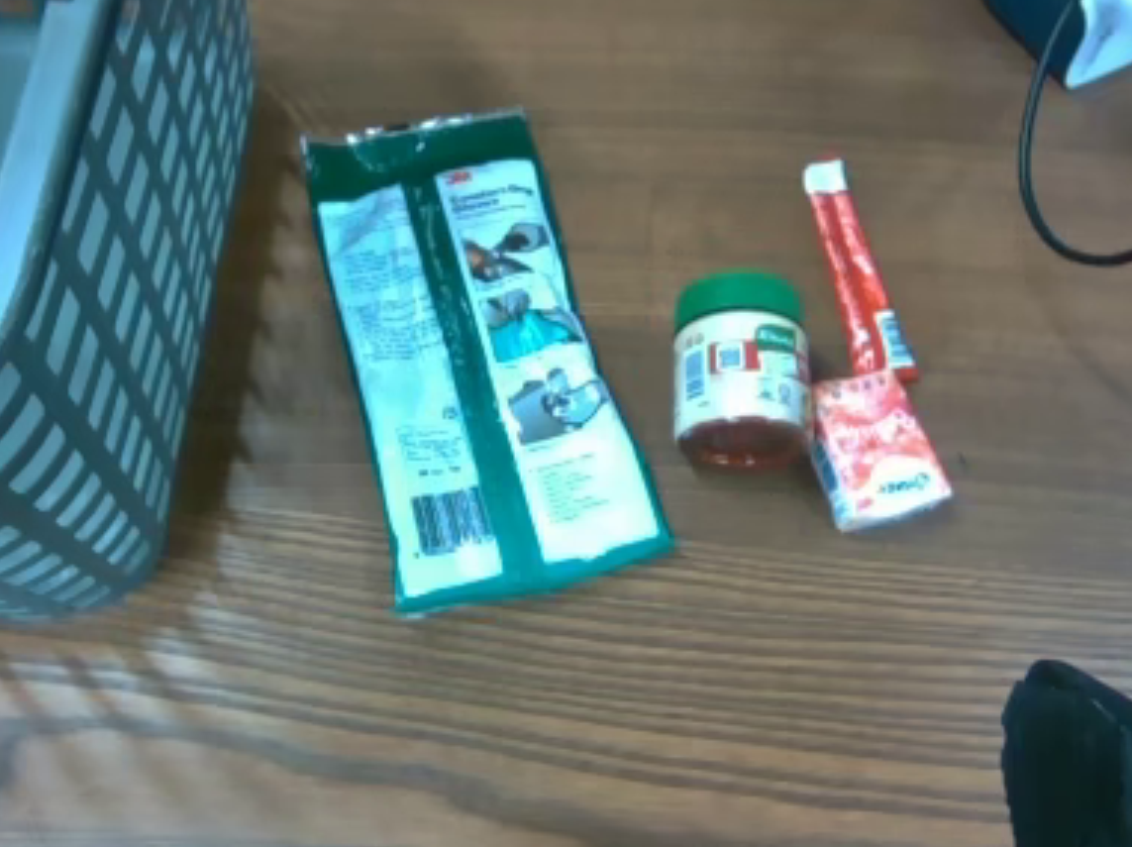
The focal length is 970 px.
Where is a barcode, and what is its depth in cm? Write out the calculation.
Pixel: (453, 518)
Edges: (416, 528), (486, 513)
Span in pixels = sqrt((486 - 416)^2 + (528 - 513)^2) = 72 px
True span ≈ 3.5 cm
Depth = focal length * true span / span in pixels = 970 * 3.5 / 72 = 47.2 cm
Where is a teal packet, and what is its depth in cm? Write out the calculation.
Pixel: (512, 471)
Edges: (357, 379), (584, 331)
Span in pixels = sqrt((584 - 357)^2 + (379 - 331)^2) = 232 px
True span ≈ 12.3 cm
Depth = focal length * true span / span in pixels = 970 * 12.3 / 232 = 51.4 cm
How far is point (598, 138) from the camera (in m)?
0.604
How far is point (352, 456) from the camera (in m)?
0.504
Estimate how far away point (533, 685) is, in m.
0.456
